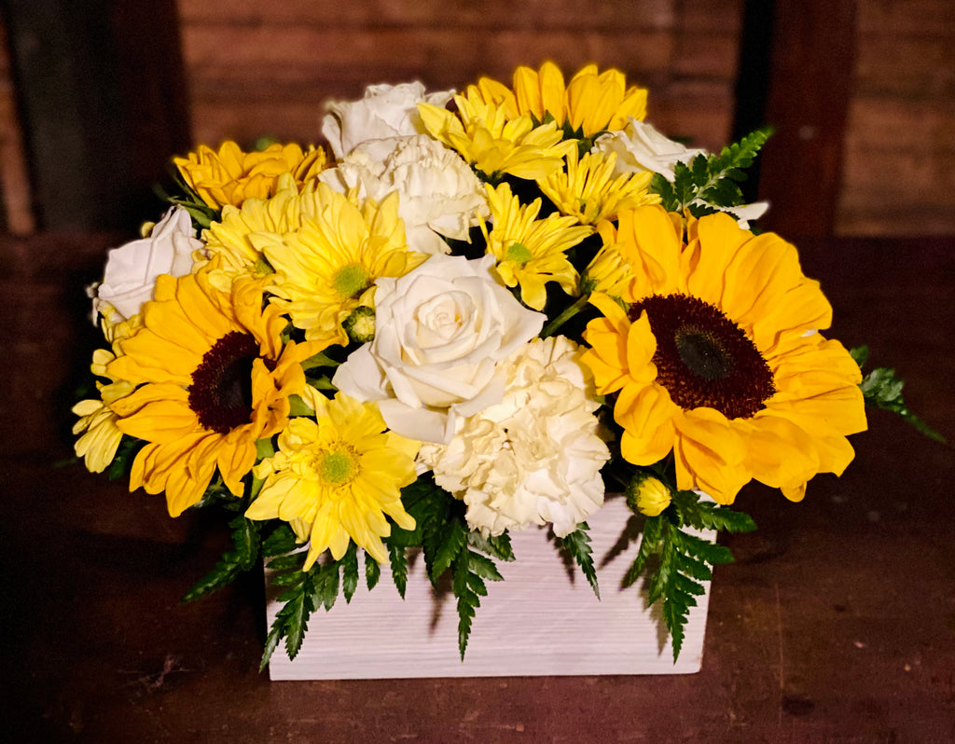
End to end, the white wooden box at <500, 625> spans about 7.6in.
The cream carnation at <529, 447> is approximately 3.1in in width.
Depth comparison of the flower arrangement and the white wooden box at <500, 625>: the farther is the white wooden box.
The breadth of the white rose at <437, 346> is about 2.6in.
